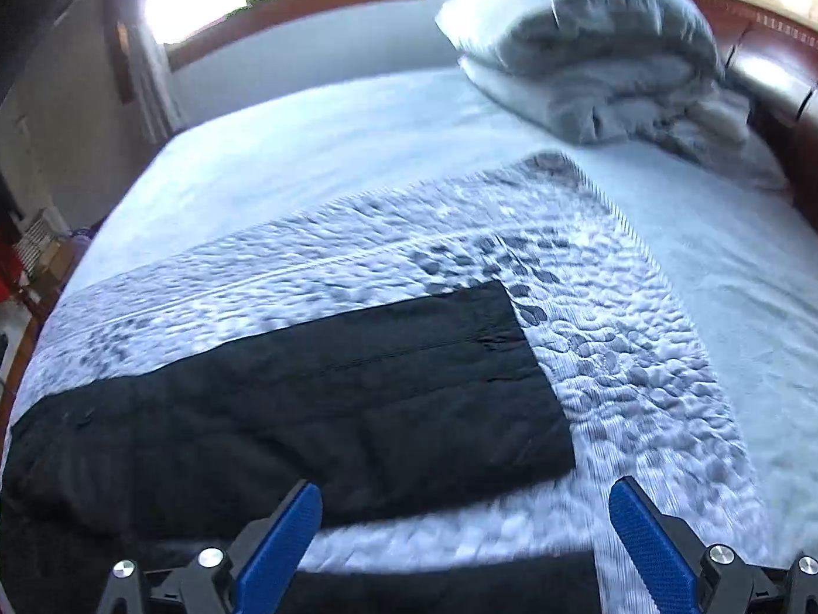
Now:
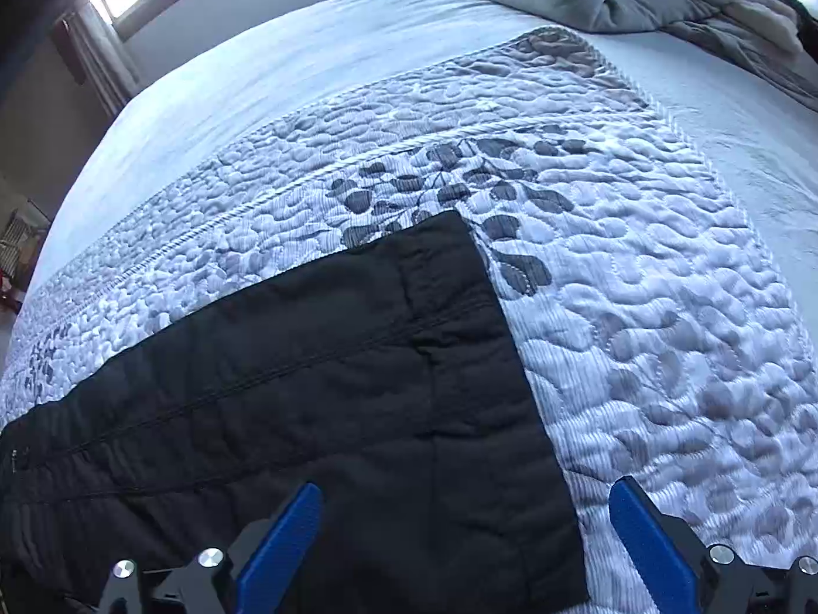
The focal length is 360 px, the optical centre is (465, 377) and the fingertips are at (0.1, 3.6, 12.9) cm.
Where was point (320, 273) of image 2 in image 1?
[418, 305]
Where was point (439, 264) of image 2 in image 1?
[491, 305]
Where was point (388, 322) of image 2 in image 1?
[465, 331]
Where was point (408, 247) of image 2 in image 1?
[474, 296]
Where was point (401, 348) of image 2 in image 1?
[474, 343]
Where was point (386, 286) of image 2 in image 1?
[465, 313]
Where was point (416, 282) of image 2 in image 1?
[480, 313]
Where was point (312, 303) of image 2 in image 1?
[416, 321]
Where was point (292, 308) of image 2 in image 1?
[402, 321]
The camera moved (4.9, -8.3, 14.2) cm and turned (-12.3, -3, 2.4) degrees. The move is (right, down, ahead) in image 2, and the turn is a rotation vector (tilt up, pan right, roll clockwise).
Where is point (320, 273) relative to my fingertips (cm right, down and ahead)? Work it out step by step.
In image 1: (418, 305)
Lens distortion: too large to triangulate
Depth ~ 18.1 cm
Right of the camera ~ -8.0 cm
Down from the camera ~ -5.7 cm
Offset = (right, down, depth) - fingertips = (-8.0, -5.7, 18.1) - (0.1, 3.6, 12.9) = (-8.1, -9.3, 5.2) cm
Between the fingers? no
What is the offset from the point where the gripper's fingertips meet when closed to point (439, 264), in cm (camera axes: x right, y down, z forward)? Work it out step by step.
In image 1: (491, 305)
Lens distortion: small
Corrected for the turn = (491, 305) rotated by (12.3, 3, -2.4) degrees = (508, 217)
Parallax in x = 508 - 439 = 69 px
Pixels from centre = 508 - 465 = 43 px
Depth = (focal length * move right - pixels from centre * move ahead) / parallax = (360 * 4.9 - 43 * 14.2) / 69 = (1764 - 610.6) / 69 = 1153.4 / 69 = 16.7 cm
Right of the camera ~ -1.3 cm
Down from the camera ~ -5.5 cm
Offset = (right, down, depth) - fingertips = (-1.3, -5.5, 16.7) - (0.1, 3.6, 12.9) = (-1.4, -9.1, 3.8) cm
Between the fingers? no
